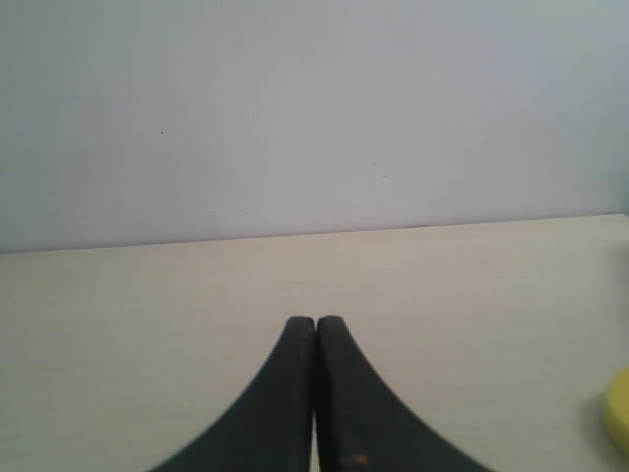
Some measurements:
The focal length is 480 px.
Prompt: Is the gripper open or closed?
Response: It appears to be closed.

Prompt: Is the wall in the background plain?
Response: Yes, the wall in the background is plain.

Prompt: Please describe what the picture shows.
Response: The picture shows a dark gripper above a mostly bare, pale surface against a plain, light wall, with a yellow object partly visible at the right edge.

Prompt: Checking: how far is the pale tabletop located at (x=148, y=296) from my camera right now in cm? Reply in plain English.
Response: The pale tabletop located at (x=148, y=296) sits about 58 centimeters away.

